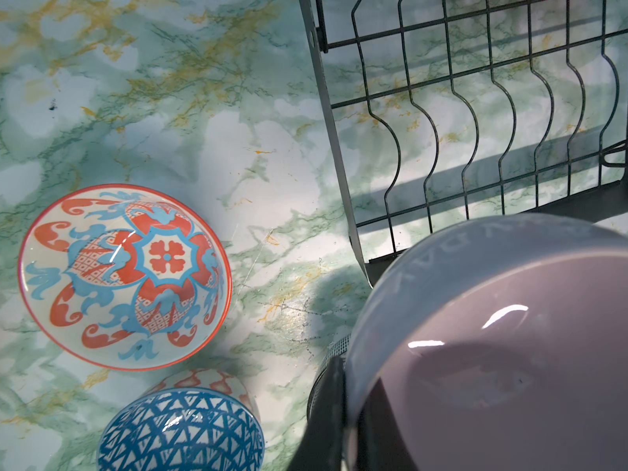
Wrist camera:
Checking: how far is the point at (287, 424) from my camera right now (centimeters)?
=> Roughly 29.7 cm
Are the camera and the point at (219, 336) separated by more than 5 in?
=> Yes
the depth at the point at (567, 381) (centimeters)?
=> Roughly 10.3 cm
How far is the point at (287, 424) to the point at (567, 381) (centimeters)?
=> Roughly 27.0 cm
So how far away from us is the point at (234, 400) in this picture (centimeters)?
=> Roughly 21.9 cm
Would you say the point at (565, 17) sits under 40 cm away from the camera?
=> Yes
